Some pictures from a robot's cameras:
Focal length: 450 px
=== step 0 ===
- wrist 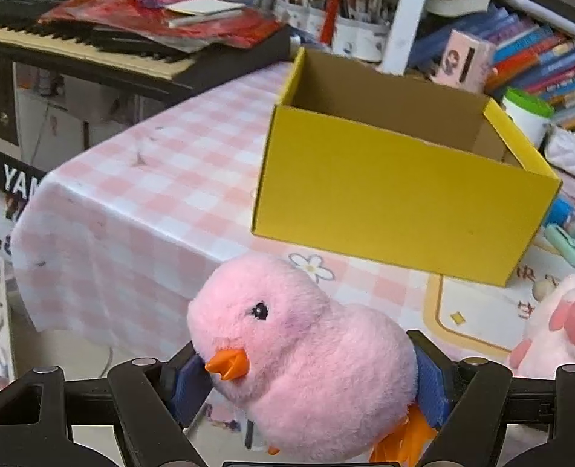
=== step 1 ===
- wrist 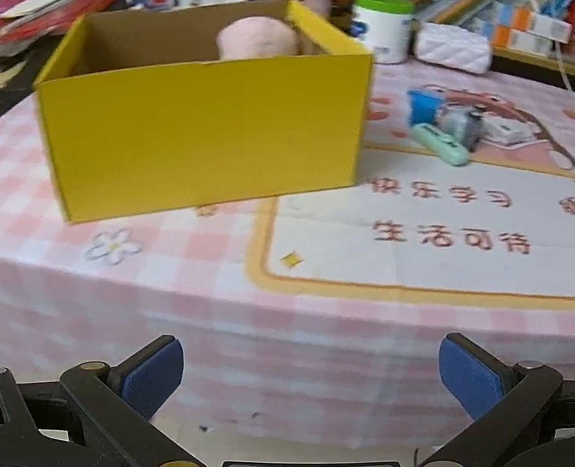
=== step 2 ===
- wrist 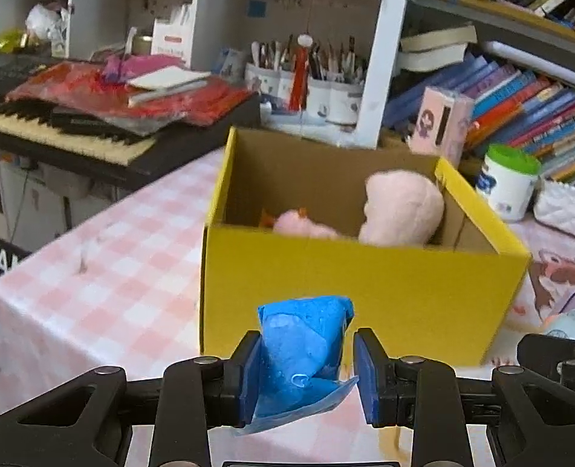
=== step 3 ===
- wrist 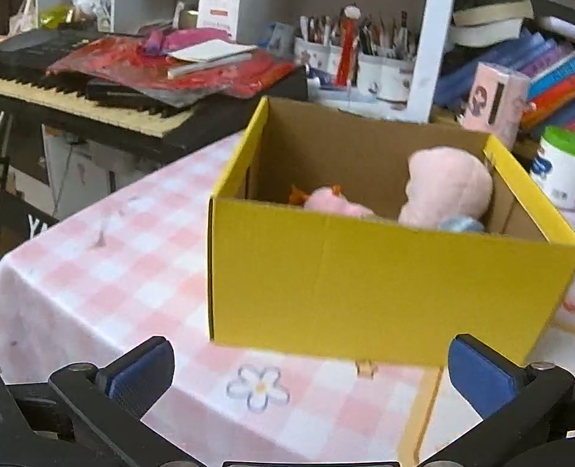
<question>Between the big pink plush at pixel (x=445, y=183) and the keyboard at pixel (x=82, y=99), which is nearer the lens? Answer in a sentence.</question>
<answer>It looks like the big pink plush is nearer.</answer>
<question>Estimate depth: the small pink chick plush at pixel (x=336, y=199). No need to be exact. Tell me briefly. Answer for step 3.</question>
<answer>Approximately 40 centimeters.</answer>
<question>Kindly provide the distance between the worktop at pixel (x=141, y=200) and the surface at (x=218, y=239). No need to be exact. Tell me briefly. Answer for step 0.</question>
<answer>Estimated: 8 centimeters.</answer>
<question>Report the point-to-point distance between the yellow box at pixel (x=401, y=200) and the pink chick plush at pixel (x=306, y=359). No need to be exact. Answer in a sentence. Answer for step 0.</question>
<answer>It comes to 26 centimeters.</answer>
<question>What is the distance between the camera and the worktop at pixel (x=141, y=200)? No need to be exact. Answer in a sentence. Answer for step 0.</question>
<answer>The camera is 39 centimeters from the worktop at pixel (x=141, y=200).</answer>
